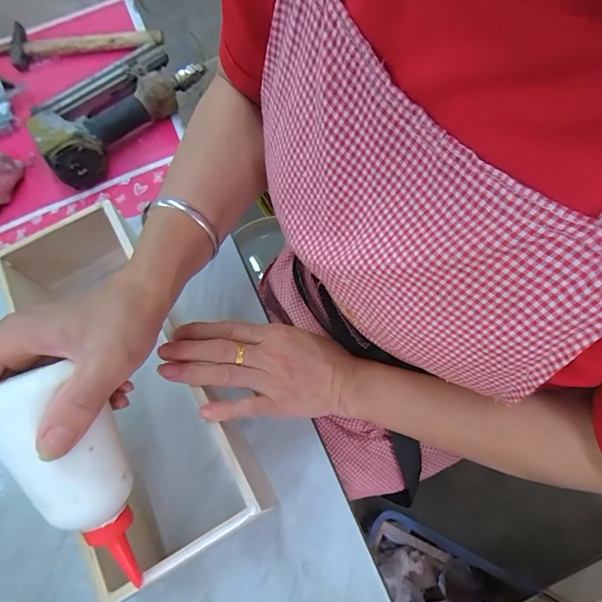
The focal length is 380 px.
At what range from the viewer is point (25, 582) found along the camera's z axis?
1.099 feet

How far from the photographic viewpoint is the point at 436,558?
832 mm

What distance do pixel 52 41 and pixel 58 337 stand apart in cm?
68.8

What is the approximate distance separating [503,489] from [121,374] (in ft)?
3.519

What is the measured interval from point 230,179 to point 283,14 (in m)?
0.127

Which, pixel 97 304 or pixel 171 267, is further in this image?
pixel 171 267

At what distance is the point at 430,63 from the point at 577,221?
0.287ft

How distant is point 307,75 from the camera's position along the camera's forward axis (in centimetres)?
21.8

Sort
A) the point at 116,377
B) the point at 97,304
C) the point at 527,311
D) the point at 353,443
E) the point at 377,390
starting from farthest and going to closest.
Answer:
1. the point at 353,443
2. the point at 377,390
3. the point at 97,304
4. the point at 116,377
5. the point at 527,311

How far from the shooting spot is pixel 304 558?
1.039 feet

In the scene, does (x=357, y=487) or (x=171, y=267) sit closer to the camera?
(x=171, y=267)

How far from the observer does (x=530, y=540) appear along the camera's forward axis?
83.1 centimetres

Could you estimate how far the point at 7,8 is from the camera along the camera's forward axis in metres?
0.810

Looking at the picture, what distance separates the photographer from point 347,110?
20.7cm

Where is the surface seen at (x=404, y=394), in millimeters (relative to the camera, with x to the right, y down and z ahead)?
(89, 81, 310)

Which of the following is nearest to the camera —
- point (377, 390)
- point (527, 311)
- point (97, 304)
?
point (527, 311)

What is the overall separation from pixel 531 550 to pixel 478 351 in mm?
958

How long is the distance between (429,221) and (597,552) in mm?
1047

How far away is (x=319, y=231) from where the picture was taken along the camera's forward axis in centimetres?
24.7

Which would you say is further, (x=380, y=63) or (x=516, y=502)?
(x=516, y=502)

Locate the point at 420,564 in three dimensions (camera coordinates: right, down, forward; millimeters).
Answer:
(287, 633, 826)

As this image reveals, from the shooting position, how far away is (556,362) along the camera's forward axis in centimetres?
17.4

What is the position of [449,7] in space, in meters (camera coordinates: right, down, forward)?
(0.057, -0.109, 0.152)
